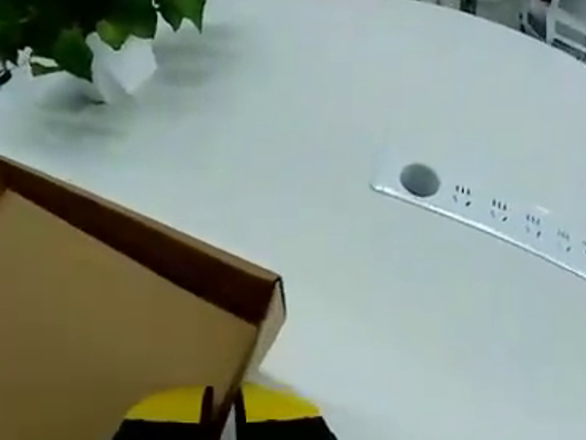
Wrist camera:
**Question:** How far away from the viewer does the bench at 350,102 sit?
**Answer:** The depth is 15.1 in.

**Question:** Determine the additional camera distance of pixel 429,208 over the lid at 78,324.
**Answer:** Looks like 5.4 in.

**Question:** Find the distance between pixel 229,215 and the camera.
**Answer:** Approximately 11.8 in.

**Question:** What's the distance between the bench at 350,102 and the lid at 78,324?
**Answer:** 14.2 in or so.

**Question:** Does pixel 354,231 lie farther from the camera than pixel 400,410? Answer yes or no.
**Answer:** Yes

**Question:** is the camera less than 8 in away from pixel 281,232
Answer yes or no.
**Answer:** No

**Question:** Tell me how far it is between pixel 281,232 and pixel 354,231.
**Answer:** It's about 2.4 in.

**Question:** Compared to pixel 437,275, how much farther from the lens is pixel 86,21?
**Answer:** Around 2.0 in, I think.

